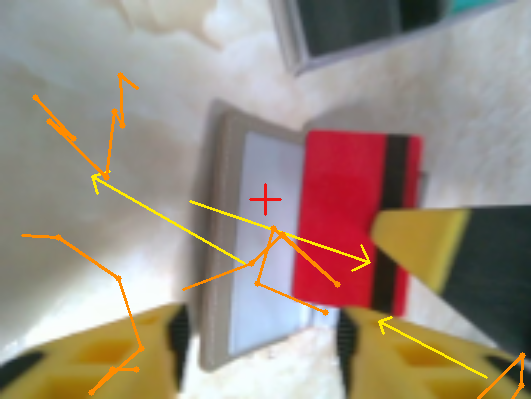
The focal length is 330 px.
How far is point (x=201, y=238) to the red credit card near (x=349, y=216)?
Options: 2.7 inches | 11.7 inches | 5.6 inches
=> 2.7 inches
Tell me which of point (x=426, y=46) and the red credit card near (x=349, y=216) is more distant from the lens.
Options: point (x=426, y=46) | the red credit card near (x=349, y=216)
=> point (x=426, y=46)
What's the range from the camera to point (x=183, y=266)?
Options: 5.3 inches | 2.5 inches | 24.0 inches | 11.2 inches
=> 5.3 inches
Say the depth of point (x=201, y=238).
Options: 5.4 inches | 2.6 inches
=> 5.4 inches
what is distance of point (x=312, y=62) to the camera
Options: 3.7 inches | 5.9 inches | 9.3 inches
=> 5.9 inches
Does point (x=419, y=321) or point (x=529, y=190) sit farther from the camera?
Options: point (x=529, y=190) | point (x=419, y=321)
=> point (x=529, y=190)
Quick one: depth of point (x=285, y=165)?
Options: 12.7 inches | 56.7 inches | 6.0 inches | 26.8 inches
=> 6.0 inches
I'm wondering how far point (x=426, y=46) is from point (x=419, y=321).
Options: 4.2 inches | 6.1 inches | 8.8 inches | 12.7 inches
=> 8.8 inches
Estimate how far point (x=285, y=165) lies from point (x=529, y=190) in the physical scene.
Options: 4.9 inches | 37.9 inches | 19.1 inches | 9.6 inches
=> 19.1 inches
